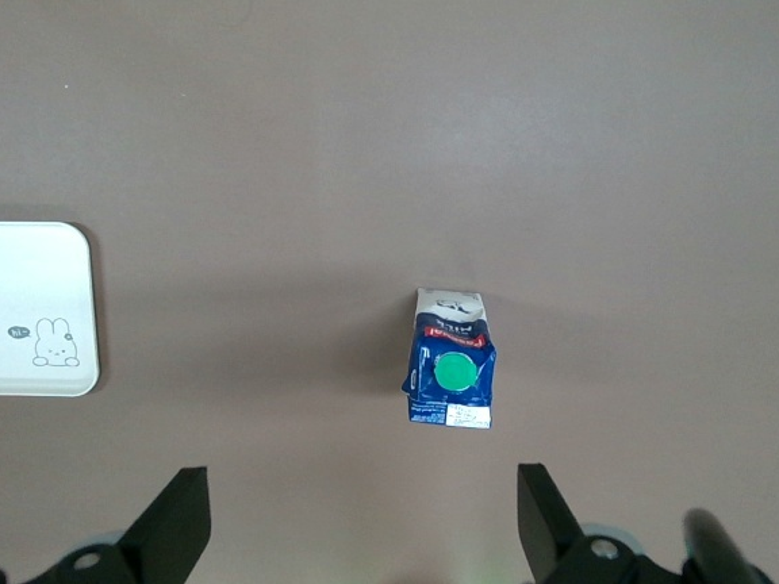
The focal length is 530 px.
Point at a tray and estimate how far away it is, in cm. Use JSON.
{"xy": [22, 307], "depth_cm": 64.6}
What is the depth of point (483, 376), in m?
0.441
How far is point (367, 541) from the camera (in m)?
0.691
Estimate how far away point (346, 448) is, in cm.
66.8
